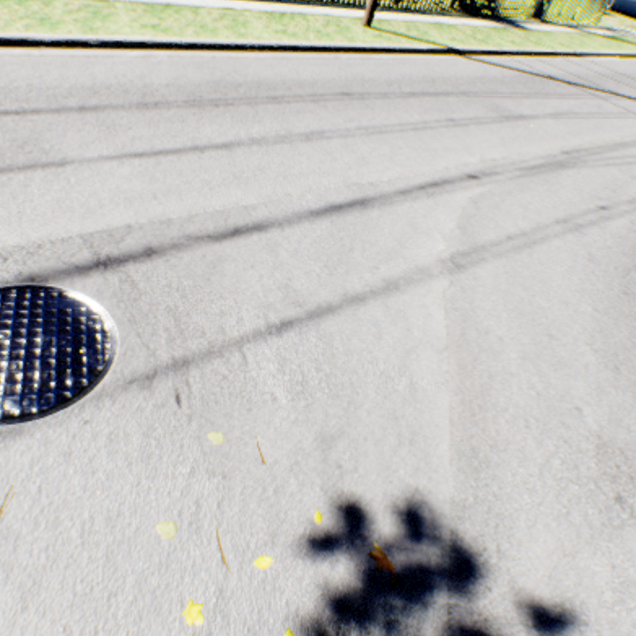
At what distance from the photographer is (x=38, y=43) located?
21.7 feet

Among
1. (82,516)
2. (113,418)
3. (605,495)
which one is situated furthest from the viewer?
(605,495)

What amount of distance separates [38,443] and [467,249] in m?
4.19

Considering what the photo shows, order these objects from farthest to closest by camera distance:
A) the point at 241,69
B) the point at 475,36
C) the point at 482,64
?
the point at 475,36
the point at 482,64
the point at 241,69

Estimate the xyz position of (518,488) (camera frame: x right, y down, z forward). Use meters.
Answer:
(1.20, 1.02, 3.36)

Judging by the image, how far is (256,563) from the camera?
8.60ft

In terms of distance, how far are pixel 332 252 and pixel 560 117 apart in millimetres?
7570

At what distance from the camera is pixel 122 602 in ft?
7.72

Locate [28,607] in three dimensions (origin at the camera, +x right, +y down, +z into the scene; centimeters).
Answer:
(-123, 121, 224)

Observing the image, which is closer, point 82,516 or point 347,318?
point 82,516

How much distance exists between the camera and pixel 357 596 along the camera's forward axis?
104 inches

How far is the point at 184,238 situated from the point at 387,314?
182 centimetres

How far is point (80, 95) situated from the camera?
231 inches

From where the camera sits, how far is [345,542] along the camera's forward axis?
9.27 ft

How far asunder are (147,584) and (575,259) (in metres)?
5.18

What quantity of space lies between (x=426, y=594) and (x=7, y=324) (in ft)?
9.45

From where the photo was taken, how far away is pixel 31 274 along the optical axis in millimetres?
3592

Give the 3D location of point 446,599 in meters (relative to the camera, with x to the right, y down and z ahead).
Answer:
(0.62, 1.37, 2.76)

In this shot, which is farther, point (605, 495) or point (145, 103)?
point (145, 103)

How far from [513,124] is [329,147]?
4.23 metres

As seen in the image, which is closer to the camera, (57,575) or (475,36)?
(57,575)

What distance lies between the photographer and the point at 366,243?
4.97m

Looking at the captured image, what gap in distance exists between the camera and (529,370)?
13.8 ft
